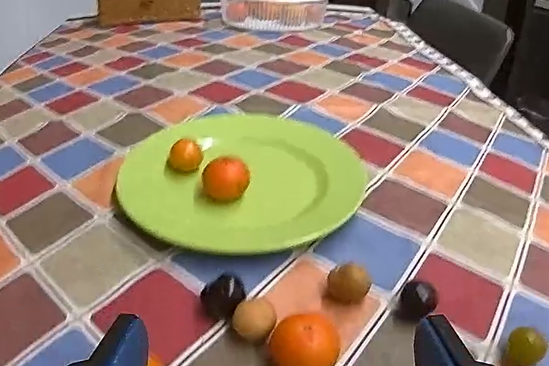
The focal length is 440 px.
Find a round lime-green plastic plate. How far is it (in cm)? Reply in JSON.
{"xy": [307, 180], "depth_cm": 39.6}
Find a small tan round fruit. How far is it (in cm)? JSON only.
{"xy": [252, 321], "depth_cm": 24.7}
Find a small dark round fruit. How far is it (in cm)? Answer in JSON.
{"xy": [224, 292], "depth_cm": 26.2}
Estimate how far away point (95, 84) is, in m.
0.60
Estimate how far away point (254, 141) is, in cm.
44.7
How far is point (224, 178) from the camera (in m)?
0.35
